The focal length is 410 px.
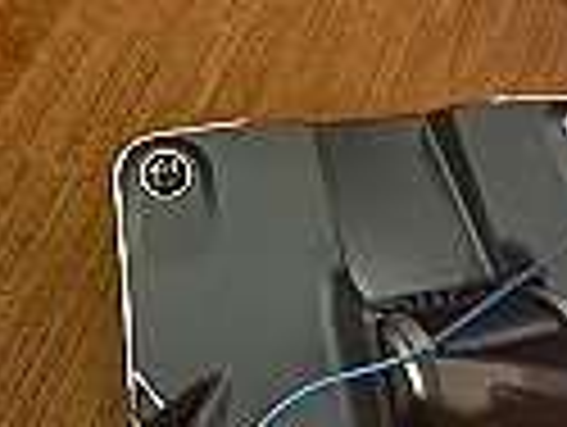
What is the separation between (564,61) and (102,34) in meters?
0.993

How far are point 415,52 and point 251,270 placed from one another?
2.186 feet

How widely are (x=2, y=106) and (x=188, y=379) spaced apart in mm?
592

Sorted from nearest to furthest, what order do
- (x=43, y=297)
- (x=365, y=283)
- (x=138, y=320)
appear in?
(x=138, y=320) → (x=365, y=283) → (x=43, y=297)

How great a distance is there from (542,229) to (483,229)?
0.074 meters

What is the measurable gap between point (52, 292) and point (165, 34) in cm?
49.8

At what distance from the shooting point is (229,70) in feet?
2.556

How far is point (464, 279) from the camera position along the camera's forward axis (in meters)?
0.494

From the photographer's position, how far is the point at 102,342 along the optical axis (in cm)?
66.0

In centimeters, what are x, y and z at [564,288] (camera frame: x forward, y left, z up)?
(49.1, -33.7, -9.0)

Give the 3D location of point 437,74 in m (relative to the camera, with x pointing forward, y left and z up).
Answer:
(0.866, -0.325, 0.292)

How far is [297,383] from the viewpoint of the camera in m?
0.399

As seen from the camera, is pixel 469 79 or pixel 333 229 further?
pixel 469 79

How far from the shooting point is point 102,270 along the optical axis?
0.677 metres

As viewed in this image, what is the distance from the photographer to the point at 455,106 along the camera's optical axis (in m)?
0.540

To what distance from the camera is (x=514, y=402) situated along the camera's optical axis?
0.251 metres

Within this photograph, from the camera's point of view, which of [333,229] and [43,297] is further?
[43,297]

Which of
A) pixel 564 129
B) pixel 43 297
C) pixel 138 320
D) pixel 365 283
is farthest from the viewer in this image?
pixel 43 297

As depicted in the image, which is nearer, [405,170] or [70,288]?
[405,170]

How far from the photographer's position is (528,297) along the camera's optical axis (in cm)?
37.9

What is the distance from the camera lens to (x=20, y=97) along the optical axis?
703 millimetres

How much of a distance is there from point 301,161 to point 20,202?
0.497m

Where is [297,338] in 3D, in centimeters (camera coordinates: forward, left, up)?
(41.2, -1.4, -12.5)
